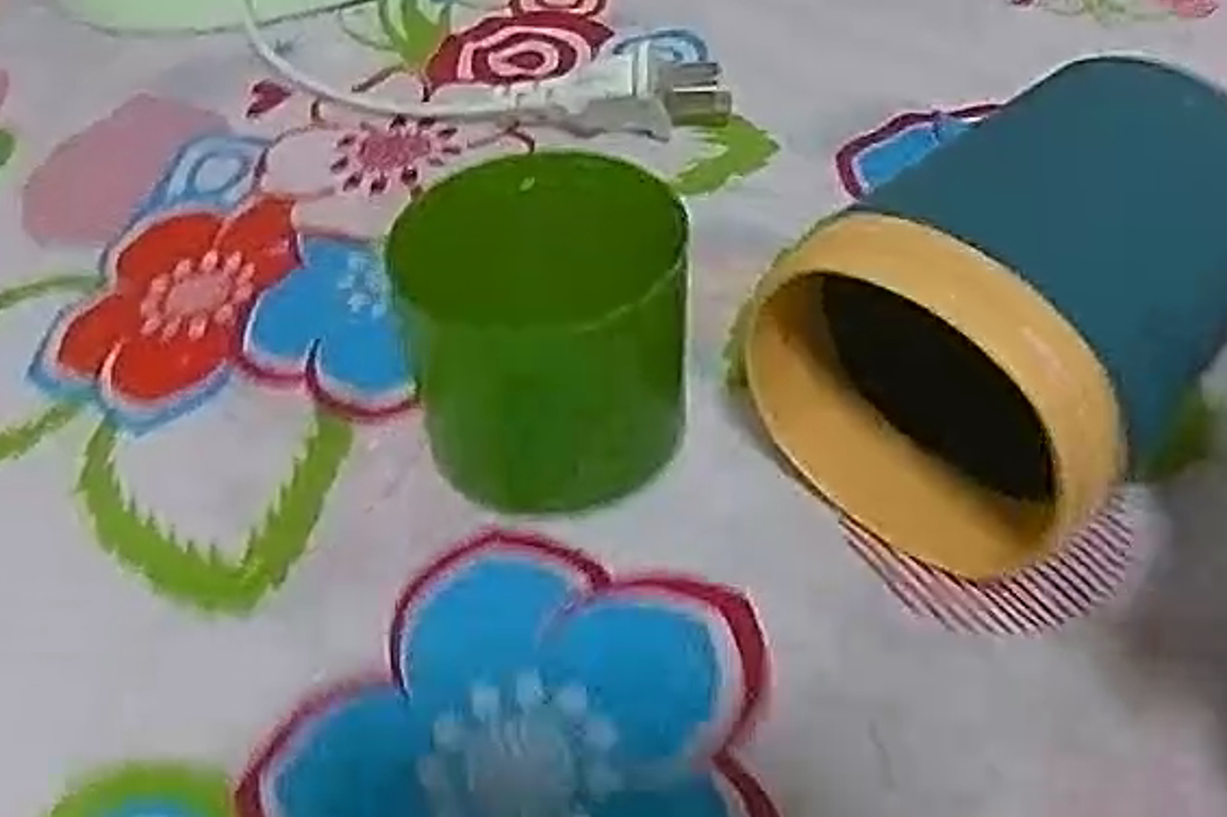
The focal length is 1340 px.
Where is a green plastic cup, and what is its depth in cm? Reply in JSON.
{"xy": [544, 264], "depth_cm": 23.8}
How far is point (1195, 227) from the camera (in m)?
0.224
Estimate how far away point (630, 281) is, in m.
0.238
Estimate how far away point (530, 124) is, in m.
0.320
